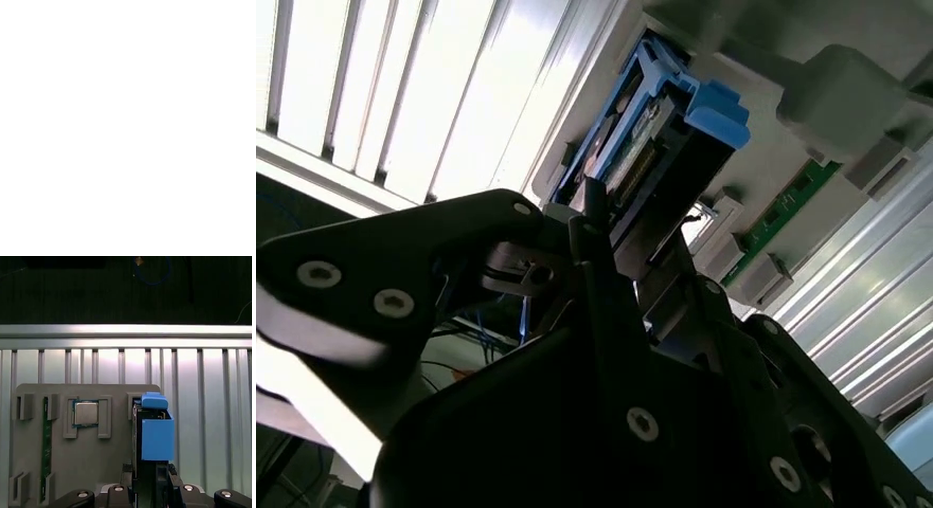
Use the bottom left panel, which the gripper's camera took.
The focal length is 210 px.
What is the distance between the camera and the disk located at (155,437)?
Somewhere near 12.5 cm.
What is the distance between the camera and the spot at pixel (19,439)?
Somewhere near 29.6 cm.
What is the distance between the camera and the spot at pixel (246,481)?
Somewhere near 29.6 cm.
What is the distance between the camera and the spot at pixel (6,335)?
Somewhere near 31.4 cm.
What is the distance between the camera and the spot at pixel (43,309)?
Somewhere near 115.8 cm.
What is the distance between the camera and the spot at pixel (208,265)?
Somewhere near 117.5 cm.
